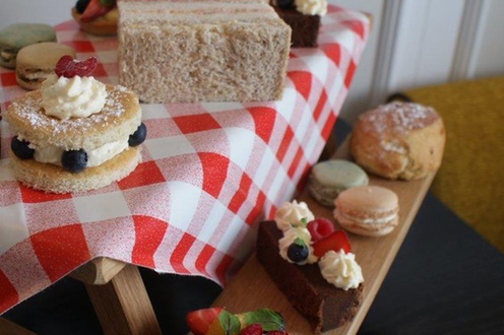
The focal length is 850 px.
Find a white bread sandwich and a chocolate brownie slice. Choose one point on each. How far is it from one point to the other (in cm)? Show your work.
White bread sandwich: at (200, 45), depth ~ 54.1 cm
Chocolate brownie slice: at (306, 284), depth ~ 54.3 cm
Difference in the image plane ~ 16.6 cm
Depth difference = 54.3 - 54.1 = 0.2 cm
Straight-line distance = sqrt(difference in the image plane**2 + depth difference**2) = sqrt(16.6**2 + 0.2**2) = 16.6 cm
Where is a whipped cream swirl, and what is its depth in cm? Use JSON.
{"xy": [72, 96], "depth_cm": 47.2}
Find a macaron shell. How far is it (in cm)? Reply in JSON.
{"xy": [367, 210], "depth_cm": 62.0}
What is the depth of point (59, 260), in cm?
44.0
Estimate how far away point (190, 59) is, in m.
0.546
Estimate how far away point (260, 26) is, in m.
0.545
